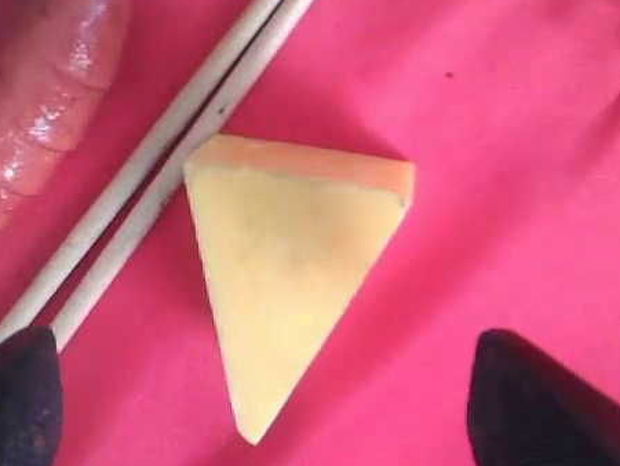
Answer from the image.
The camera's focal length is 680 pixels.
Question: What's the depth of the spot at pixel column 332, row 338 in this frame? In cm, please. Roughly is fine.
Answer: 19 cm

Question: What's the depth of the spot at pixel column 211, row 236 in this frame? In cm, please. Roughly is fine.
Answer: 15 cm

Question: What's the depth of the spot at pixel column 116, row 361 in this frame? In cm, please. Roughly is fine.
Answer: 20 cm

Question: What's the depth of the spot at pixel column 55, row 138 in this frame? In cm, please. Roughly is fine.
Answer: 16 cm

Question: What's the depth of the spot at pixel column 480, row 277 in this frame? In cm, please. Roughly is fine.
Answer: 18 cm

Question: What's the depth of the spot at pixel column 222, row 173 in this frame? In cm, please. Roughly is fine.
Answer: 15 cm

